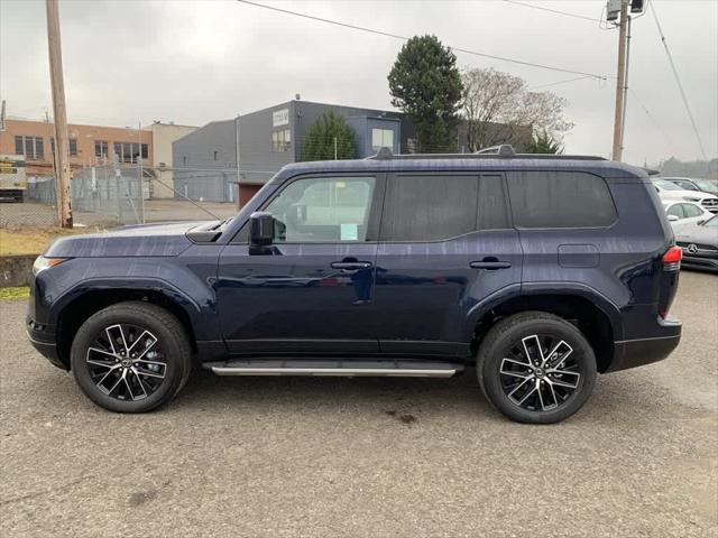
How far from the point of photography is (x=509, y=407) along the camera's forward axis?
3.97 metres

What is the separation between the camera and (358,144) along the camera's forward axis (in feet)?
139

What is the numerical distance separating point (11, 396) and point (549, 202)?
4277 mm

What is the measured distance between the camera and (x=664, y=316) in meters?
4.01

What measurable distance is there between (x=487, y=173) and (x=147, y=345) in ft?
8.81

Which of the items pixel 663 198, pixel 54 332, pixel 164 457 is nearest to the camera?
pixel 164 457

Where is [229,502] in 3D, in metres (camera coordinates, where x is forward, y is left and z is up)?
(2.98, 0.67, -1.22)

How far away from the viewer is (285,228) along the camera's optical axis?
4.06 meters

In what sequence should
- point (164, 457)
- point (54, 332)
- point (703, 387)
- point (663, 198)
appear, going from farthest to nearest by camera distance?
point (663, 198) > point (703, 387) > point (54, 332) > point (164, 457)

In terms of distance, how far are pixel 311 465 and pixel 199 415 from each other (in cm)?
111

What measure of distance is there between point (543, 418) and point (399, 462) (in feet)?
3.84

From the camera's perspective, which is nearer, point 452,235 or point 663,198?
point 452,235

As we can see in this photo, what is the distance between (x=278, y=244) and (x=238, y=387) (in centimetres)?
138

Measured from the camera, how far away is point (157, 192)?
6019 cm

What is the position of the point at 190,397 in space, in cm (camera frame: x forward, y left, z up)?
(443, 131, -99)

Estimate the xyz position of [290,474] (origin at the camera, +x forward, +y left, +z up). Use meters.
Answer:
(3.28, 0.39, -1.18)

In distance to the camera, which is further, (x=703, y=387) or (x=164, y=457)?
(x=703, y=387)

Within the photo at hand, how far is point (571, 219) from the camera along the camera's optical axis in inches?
156

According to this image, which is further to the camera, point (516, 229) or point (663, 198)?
point (663, 198)

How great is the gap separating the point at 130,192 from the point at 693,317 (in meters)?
16.0

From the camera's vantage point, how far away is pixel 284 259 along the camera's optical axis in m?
3.95

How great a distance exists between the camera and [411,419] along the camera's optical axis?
13.3 feet

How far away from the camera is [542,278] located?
3861 millimetres
